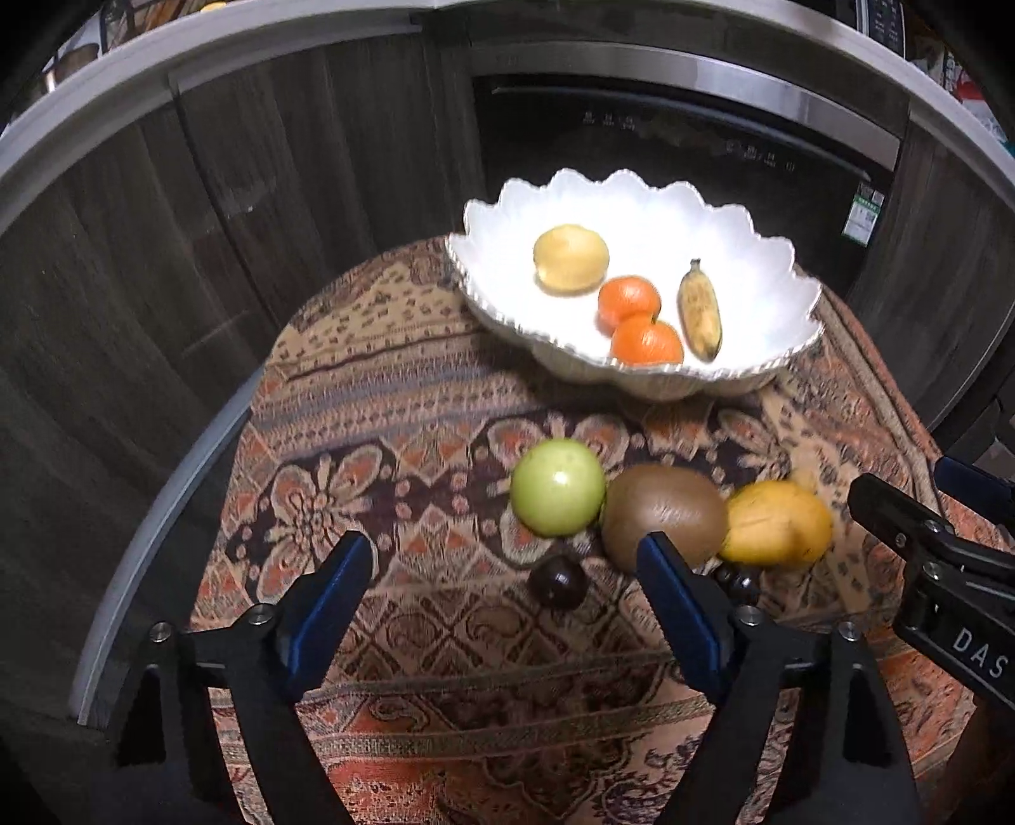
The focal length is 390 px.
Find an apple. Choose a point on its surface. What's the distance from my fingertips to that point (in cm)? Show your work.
Where the fingertips would meet: at (502, 533), depth: about 13.1 cm
Apple: at (558, 482), depth: about 17.3 cm
Ahead = object depth - fingertip depth = 17.3 - 13.1 = 4.2 cm
Right of the fingertips: about 2.5 cm
Down from the fingertips: about -1.2 cm
Straight-line distance = sqrt(ahead^2 + right^2 + down^2) = sqrt(4.2^2 + 2.5^2 + (-1.2)^2) = 5.0 cm
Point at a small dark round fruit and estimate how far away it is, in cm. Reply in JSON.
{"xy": [558, 582], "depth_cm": 16.2}
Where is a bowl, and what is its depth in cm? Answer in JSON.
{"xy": [653, 230], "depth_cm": 32.1}
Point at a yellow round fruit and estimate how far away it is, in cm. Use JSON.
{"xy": [569, 256], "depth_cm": 26.5}
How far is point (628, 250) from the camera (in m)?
0.323
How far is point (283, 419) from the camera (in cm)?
25.3
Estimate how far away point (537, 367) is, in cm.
26.5
